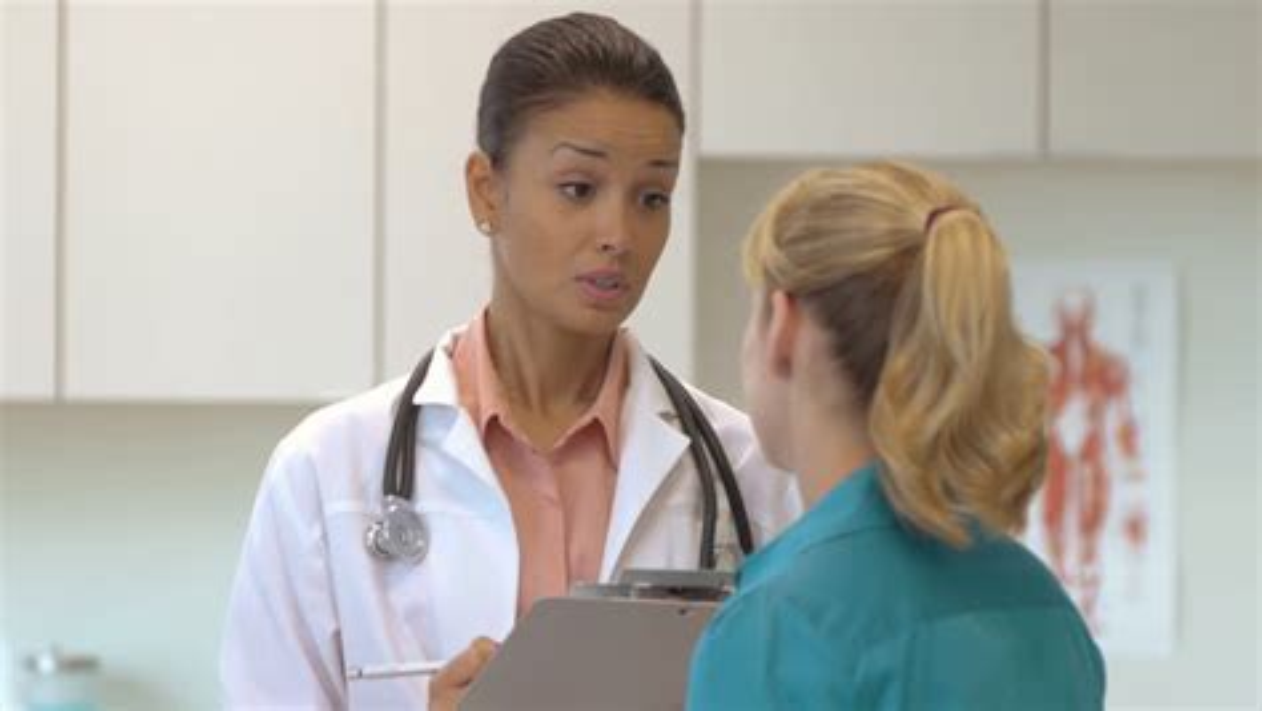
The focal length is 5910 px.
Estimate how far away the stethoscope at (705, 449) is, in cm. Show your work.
Opposite edges: (366, 529), (752, 534)
Actual size ≈ 34.2 cm
Apparent size = √((752 - 366)² + (534 - 529)²) = 386 px
Distance from the camera = focal length × actual size / apparent size = 5910 × 34.2 / 386 = 523.6 cm
